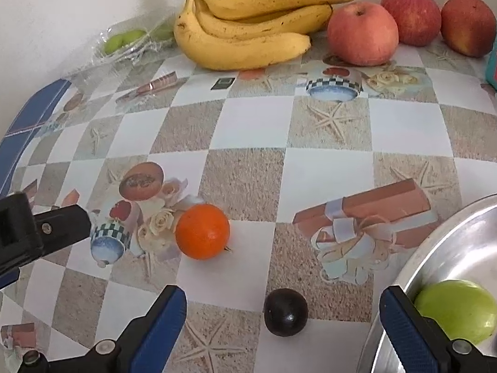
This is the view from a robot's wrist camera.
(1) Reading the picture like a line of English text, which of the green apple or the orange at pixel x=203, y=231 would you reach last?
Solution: The green apple.
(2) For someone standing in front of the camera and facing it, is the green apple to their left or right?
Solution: Left.
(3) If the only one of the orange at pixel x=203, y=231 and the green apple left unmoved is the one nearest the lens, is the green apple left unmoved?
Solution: Yes.
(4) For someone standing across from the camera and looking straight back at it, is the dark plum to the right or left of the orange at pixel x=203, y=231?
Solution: Left.
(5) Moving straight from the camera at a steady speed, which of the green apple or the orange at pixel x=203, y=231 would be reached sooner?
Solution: The green apple.
